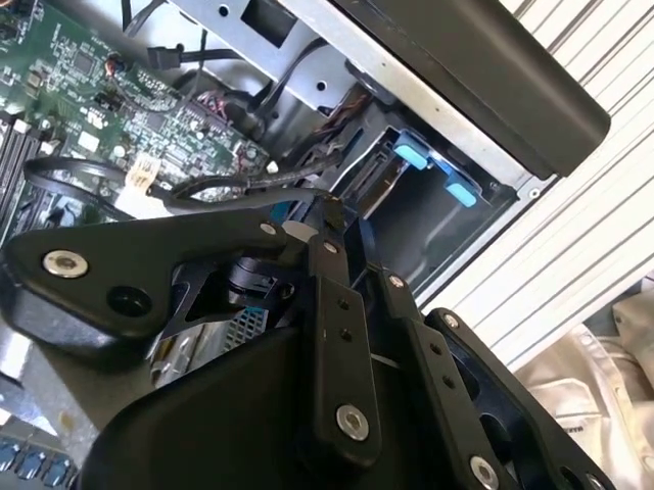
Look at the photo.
how far between the spot at (213,366) and the spot at (77,106)
In mm, please. No need to be exact. Number only. 307
how far between the spot at (513,423) and the spot at (153,149)
In mm, please. No need to be exact. Number only. 308
how far between the spot at (456,195) and the spot at (330,47)
In mm, please. No need to be exact. Number only. 102
Does the spot at (77,106) sit beyond the 200 millimeters mark from the camera? Yes
Tell me by how much the spot at (153,149) is farther from the camera than the spot at (456,195). In mm, please. No need to be exact. Number only. 125
How far is the spot at (330,47) from where the picture was taken in mm? No need to be exact. Number only. 211
The spot at (213,366) vs the spot at (513,423): is the first one farther from the camera? No
What is the depth value of the spot at (436,271) in mm? No need to be exact. Number only. 213
